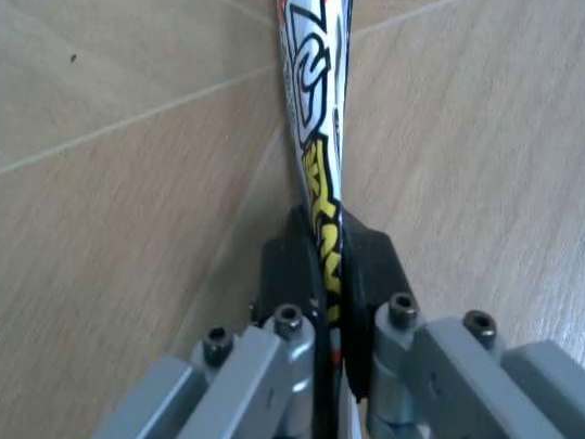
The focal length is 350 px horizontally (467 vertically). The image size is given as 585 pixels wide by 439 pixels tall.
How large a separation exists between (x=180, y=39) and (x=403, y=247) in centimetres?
11.9

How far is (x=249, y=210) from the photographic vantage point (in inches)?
5.43

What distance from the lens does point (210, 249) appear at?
0.14 m

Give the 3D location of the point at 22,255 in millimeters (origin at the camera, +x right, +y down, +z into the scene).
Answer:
(-114, 11, 141)

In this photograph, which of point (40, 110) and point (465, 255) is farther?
point (40, 110)

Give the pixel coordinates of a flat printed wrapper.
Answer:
[313,93]

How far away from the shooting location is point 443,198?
0.13m

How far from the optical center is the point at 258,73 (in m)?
0.15

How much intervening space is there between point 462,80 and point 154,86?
131 mm

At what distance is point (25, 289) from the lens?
0.14 meters

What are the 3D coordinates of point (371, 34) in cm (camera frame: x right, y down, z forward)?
(3.4, -6.0, 15.1)

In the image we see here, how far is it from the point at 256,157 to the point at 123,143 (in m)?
0.06

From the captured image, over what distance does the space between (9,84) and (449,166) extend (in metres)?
0.20

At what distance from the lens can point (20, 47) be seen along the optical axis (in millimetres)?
164

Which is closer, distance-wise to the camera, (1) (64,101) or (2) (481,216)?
(2) (481,216)

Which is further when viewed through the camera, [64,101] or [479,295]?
[64,101]

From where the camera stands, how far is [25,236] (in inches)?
5.60

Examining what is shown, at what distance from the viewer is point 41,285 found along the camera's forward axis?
0.450ft
